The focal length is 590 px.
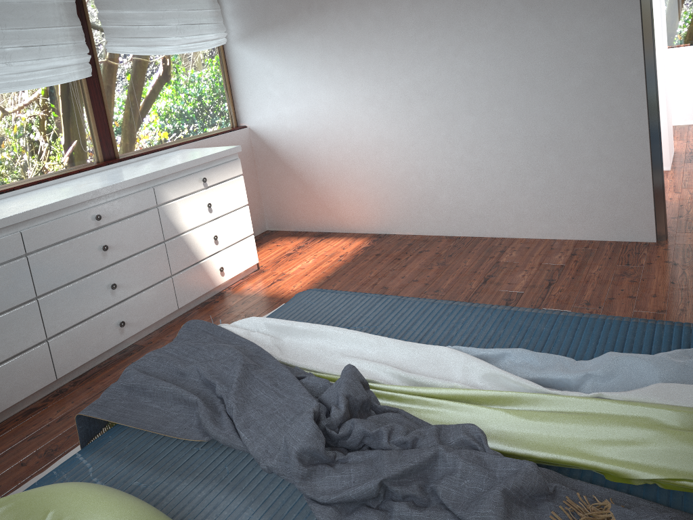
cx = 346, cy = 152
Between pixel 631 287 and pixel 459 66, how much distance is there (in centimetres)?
170

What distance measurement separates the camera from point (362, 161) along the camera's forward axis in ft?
14.6

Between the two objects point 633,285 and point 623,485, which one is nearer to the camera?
point 623,485

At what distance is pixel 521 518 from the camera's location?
3.86ft

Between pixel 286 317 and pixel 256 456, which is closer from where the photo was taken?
pixel 256 456

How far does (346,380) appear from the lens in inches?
61.4

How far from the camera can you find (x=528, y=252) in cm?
368

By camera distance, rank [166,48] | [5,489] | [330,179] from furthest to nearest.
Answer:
[330,179]
[166,48]
[5,489]

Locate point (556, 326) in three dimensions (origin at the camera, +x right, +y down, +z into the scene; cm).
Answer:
(75, 62, 211)

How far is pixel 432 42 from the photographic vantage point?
3.98m

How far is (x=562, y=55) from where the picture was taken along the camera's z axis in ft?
11.7

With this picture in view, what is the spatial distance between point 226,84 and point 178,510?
3.79 metres

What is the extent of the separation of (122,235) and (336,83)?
1950mm

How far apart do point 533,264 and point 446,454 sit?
233cm

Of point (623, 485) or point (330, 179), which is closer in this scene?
point (623, 485)

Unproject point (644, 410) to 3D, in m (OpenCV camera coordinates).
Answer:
(0.73, 0.63, 1.45)

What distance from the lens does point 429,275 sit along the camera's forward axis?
3.56 meters

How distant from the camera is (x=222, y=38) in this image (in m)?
4.80

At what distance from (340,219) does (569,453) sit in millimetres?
3360

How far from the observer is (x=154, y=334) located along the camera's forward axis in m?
3.31

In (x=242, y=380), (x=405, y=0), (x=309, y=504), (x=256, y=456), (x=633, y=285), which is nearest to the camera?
(x=309, y=504)

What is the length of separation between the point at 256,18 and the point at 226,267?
200 cm

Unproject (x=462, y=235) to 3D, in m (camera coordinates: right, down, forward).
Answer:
(0.82, 0.58, 4.17)
